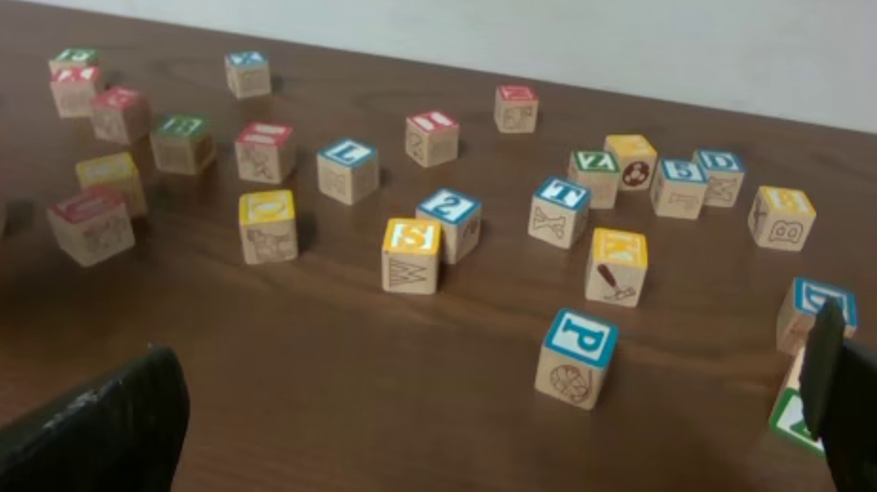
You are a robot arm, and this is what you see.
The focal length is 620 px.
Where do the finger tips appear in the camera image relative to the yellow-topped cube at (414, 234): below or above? Below
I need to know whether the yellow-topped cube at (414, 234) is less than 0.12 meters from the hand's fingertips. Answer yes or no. No
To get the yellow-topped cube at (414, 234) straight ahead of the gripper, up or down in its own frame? Down
